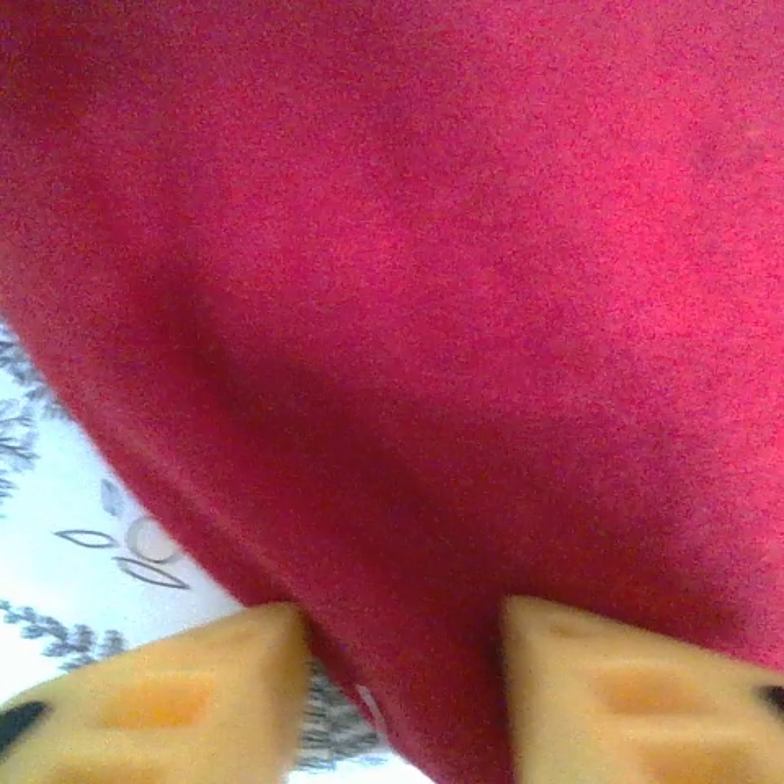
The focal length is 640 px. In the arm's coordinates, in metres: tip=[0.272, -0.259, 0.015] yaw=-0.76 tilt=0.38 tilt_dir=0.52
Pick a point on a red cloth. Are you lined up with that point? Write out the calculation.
Red cloth: pixel (448, 306)
Spot straight below the gripper: (403, 625)
Gap right in the image ≈ 0.008 m
Gap up in the image ≈ 0.047 m
Image right, in the arm's axes = (cos(yaw), sin(yaw)) = (cos(-0.76), sin(-0.76)) = (0.725, -0.689)
Image up, in the arm's axes = (-sin(yaw), cos(yaw)) = (0.689, 0.725)
Move = gap right × image right + gap up × image up = 0.008 × (0.725, -0.689) + 0.047 × (0.689, 0.725) = (0.038, 0.029) m
New position = tip + move = (0.272, -0.259) + (0.038, 0.029) = (0.310, -0.230) m
Length of the move = √(0.038² + 0.029²) = 0.048 m
Lined up (within 0.02 m)? 0.048 ≥ 0.02, so no
